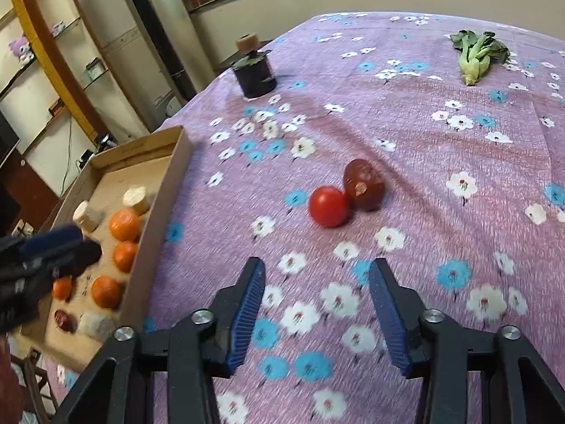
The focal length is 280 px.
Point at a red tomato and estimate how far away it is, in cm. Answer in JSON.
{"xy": [326, 202], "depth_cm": 19.4}
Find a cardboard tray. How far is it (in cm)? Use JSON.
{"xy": [155, 160], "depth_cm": 34.0}
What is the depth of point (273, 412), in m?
0.128
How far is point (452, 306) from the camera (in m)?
0.145
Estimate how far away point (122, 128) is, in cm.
169.9
